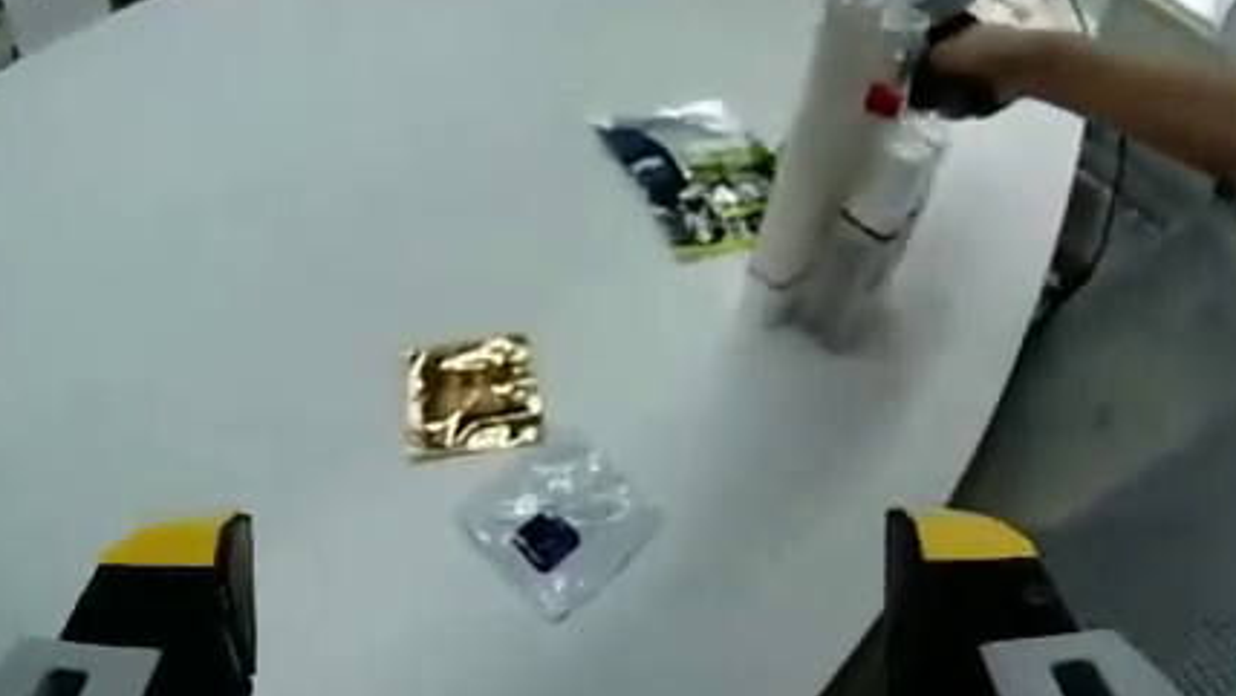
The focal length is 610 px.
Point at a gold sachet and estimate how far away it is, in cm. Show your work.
Pixel: (475, 394)
Edge pixels: (405, 405), (537, 388)
Apparent size = sqrt((537 - 405)**2 + (405 - 388)**2) = 133 px
Actual size ~ 6.3 cm
Distance = focal length * actual size / apparent size = 610 * 6.3 / 133 = 28.9 cm
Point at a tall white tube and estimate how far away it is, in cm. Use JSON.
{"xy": [818, 137], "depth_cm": 23.4}
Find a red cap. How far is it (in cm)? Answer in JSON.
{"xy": [885, 99], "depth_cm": 25.2}
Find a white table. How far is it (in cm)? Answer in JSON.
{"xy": [293, 154], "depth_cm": 43.0}
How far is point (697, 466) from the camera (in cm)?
25.6
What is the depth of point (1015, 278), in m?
0.34
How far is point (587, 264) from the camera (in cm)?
34.9
